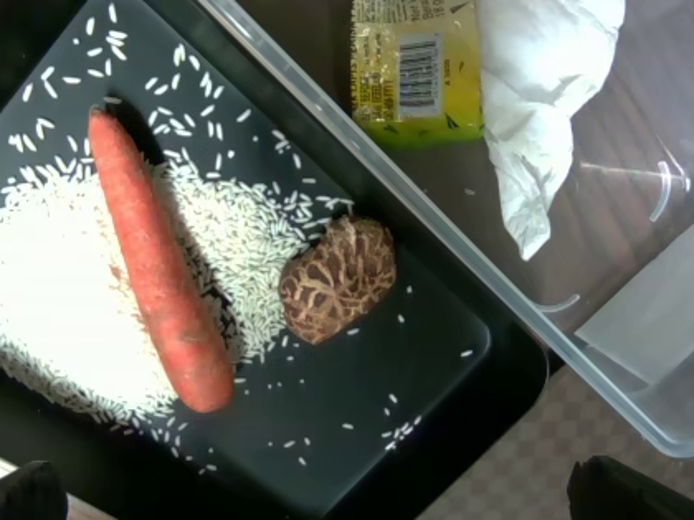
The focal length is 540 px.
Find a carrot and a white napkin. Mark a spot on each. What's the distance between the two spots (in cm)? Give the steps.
Carrot: at (185, 337), depth ≈ 22.9 cm
White napkin: at (549, 38), depth ≈ 21.7 cm
Difference across the image ≈ 19.4 cm
Depth difference = 22.9 − 21.7 = 1.2 cm
Straight-line distance = √(difference across the image² + depth difference²) = √(19.4² + 1.2²) = 19.4 cm
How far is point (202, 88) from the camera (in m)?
0.222
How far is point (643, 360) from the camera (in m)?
0.250
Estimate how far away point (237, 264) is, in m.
0.250
